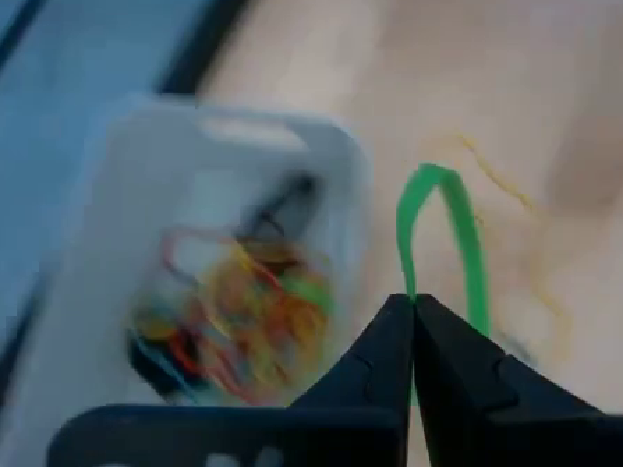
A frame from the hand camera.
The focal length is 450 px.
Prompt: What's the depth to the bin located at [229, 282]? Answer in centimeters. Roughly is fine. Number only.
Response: 27

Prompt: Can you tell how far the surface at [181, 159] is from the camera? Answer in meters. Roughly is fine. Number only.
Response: 0.29

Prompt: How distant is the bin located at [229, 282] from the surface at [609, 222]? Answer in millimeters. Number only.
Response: 228

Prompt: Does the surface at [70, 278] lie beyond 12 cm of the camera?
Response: yes

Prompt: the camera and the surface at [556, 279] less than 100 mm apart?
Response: no

